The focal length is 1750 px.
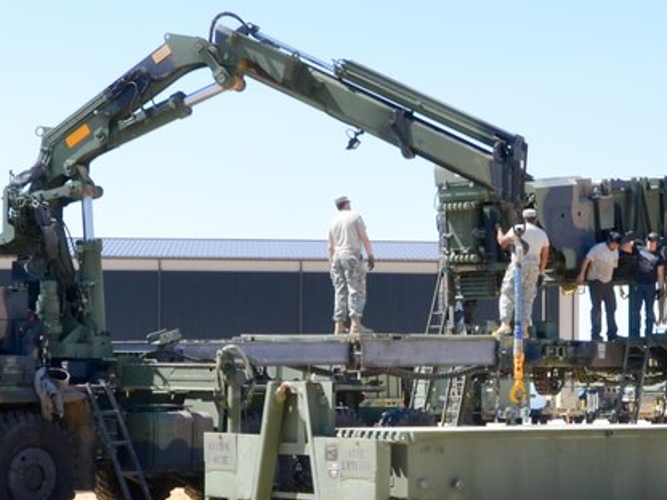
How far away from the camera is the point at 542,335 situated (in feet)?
67.8

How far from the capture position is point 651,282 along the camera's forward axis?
21.7m

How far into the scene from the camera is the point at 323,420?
557 inches

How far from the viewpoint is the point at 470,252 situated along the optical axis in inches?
812

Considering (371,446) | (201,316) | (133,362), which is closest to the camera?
(371,446)

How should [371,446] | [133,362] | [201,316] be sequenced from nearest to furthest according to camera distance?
[371,446], [133,362], [201,316]

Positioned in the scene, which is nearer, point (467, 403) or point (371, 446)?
point (371, 446)

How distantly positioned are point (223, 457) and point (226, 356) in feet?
3.99

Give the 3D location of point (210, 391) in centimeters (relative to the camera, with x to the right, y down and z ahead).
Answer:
(-124, 144, 1781)

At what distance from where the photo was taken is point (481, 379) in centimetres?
1951

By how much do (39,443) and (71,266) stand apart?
2865 mm

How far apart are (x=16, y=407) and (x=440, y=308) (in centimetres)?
590

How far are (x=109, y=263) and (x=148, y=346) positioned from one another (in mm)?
25861

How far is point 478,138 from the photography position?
20.6m

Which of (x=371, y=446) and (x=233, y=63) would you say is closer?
(x=371, y=446)

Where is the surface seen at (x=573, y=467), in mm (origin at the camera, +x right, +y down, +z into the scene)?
(1988, 1802, 14461)

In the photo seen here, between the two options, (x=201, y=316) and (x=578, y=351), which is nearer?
(x=578, y=351)

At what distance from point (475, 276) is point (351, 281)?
307 cm

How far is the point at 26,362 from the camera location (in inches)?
672

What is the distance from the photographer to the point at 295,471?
48.3 feet

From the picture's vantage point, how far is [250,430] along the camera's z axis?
16.5 m

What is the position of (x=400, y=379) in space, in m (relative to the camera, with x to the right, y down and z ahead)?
(0.75, 1.45, 19.61)

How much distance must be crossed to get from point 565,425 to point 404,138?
616 centimetres
